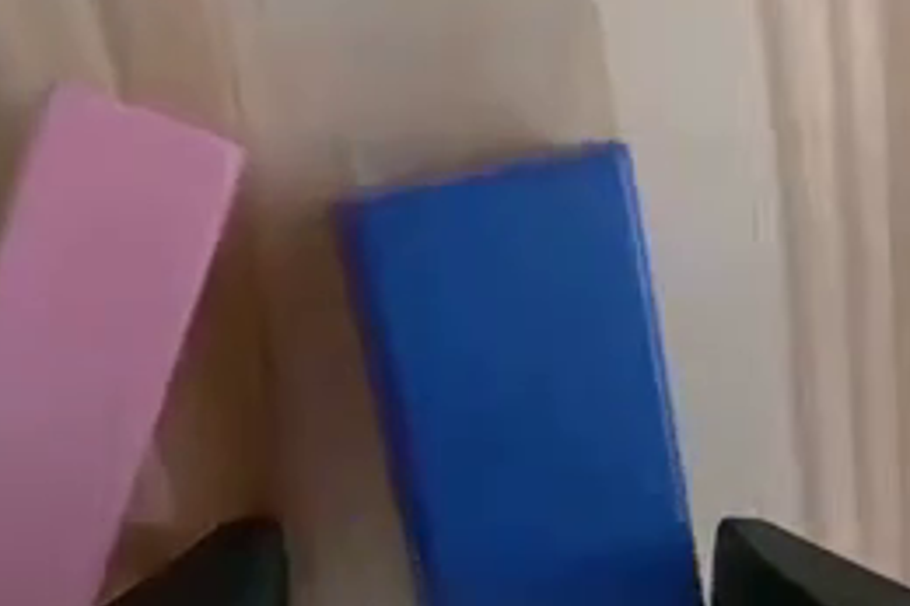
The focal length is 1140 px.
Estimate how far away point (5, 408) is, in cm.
8.7
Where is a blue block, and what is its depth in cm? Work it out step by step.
Position in the image: (530, 439)
Opposite edges: (422, 595), (692, 536)
Size in pixels = √((692 − 422)² + (595 − 536)²) = 276 px
True size ≈ 2.4 cm
Depth = focal length × true size / size in pixels = 1140 × 2.4 / 276 = 9.9 cm
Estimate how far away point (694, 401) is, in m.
0.112
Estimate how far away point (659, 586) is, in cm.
10.0
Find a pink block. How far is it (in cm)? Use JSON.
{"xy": [68, 404], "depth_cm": 8.8}
